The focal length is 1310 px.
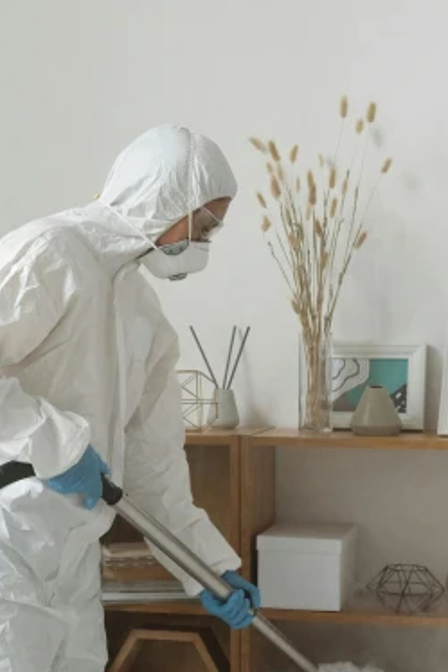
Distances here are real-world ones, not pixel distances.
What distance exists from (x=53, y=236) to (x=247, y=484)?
2.45 feet

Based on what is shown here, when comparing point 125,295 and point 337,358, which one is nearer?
point 125,295

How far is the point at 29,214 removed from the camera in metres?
3.01

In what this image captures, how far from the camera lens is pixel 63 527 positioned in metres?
2.08

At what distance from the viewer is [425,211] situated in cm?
276

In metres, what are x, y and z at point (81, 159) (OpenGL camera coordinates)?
(-0.32, 0.39, -2.97)

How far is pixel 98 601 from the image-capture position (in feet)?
7.55

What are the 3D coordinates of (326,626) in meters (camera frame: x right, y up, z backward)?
(0.22, -0.62, -2.77)

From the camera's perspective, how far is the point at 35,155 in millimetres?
3000

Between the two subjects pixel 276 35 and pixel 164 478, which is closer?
pixel 164 478

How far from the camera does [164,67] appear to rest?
2907mm

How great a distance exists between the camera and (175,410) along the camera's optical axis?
2.41m

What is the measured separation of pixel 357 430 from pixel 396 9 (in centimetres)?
88

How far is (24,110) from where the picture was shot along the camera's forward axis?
3008 millimetres

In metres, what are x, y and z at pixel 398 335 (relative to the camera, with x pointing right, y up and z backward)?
(0.37, 0.00, -2.77)

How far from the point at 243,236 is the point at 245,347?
0.24 m

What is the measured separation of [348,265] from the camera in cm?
278

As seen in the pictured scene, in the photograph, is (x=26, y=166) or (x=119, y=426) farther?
(x=26, y=166)

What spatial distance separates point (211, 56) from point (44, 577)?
129cm

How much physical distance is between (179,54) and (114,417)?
103cm

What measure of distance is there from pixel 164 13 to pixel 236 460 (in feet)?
3.34
